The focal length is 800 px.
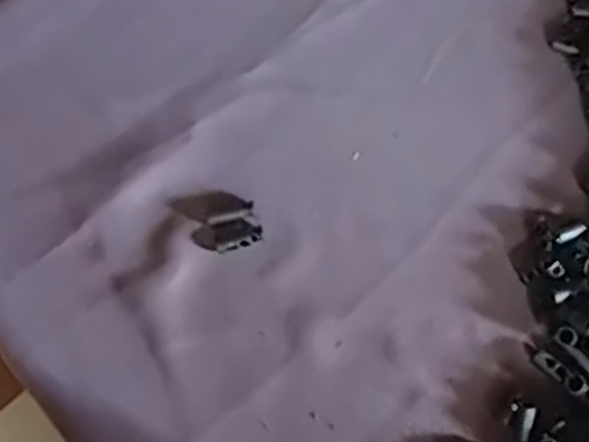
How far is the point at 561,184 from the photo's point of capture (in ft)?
1.298

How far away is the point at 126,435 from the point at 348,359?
0.113 m

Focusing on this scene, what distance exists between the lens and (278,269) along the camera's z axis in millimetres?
397

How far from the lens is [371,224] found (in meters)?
0.398

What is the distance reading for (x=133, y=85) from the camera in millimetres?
422

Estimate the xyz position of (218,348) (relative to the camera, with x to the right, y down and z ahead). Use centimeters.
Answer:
(-3.6, 6.2, 39.2)

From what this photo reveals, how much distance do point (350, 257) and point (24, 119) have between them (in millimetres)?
182

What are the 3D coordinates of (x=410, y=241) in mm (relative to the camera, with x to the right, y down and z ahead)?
(58, 10, 395)

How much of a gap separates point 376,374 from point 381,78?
0.153 metres

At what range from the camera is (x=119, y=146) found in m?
0.417

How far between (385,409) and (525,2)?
8.85 inches

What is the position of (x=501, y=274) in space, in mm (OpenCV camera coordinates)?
(102, 26, 390)

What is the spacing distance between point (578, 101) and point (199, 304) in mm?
218

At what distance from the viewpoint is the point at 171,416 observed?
392 millimetres

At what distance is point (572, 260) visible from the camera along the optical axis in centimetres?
37.6

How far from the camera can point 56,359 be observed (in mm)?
400

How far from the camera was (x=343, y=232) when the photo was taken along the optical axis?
399 millimetres

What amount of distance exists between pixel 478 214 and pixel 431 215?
0.078ft
